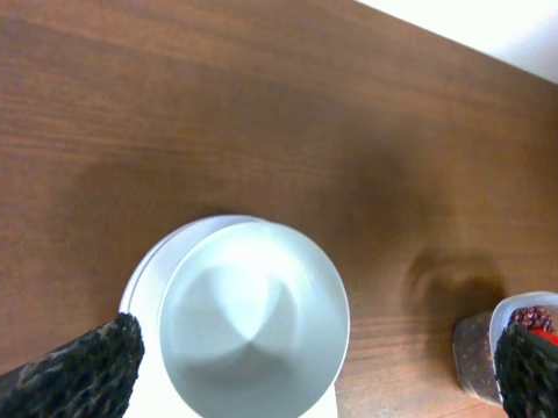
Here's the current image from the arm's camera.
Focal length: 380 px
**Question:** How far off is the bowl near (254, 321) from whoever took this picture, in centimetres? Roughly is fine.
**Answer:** 26 cm.

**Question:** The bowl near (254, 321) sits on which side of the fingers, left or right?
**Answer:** Left.

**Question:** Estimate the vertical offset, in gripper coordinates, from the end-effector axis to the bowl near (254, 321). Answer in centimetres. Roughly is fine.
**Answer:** Down by 11 cm.

